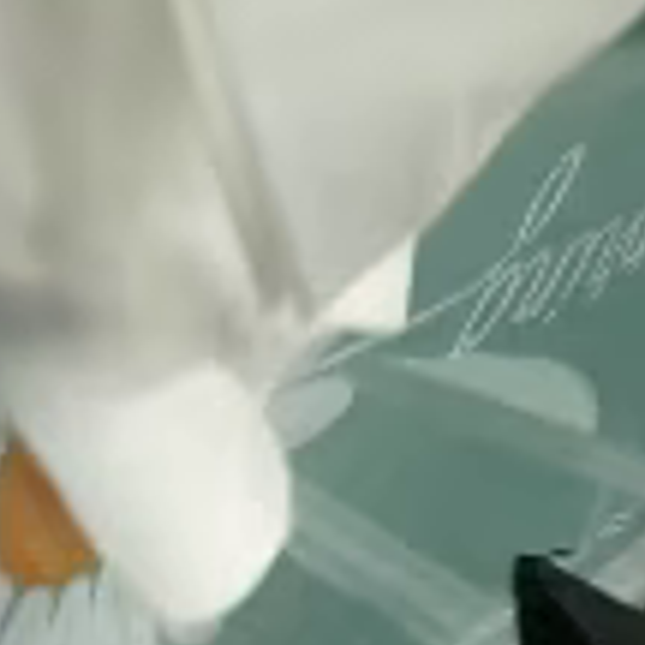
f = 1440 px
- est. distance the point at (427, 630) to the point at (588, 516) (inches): 3
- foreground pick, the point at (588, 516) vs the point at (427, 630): point at (427, 630)
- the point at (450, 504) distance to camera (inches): 11
